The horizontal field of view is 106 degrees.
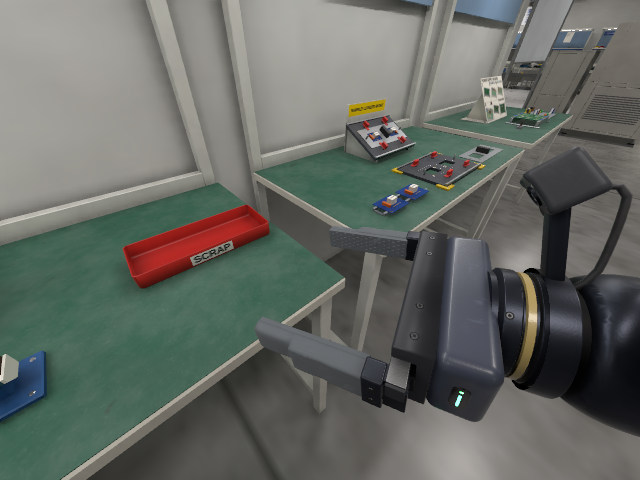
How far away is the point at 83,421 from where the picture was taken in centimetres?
33.4

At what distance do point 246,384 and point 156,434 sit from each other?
37.8 centimetres

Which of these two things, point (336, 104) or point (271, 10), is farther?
point (336, 104)

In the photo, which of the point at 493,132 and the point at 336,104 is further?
the point at 493,132

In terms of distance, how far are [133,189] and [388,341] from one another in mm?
1331

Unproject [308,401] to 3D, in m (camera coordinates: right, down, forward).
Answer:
(-0.052, 0.732, 1.102)

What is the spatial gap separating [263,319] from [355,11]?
139.7 centimetres

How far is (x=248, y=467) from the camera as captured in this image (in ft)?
3.039

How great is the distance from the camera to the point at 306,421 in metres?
1.043

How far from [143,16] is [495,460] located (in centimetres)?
188.6

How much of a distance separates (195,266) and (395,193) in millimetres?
685

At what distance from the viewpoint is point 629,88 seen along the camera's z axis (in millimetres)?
4003

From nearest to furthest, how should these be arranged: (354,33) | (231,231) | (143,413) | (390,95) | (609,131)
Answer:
1. (143,413)
2. (231,231)
3. (354,33)
4. (390,95)
5. (609,131)

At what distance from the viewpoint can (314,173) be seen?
1.019 meters

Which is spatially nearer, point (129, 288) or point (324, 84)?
point (129, 288)

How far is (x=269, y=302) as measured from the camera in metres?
0.495

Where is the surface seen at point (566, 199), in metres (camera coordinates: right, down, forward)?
(0.112, -0.018, 0.110)

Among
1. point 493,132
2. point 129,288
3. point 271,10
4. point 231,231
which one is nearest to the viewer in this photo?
point 129,288

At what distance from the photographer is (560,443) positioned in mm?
991

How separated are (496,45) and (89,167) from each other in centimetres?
299.3

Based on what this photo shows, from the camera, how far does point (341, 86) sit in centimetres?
119.6

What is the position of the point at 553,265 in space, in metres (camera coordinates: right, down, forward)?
(0.120, 0.013, 0.125)

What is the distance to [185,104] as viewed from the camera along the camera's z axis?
76.2cm
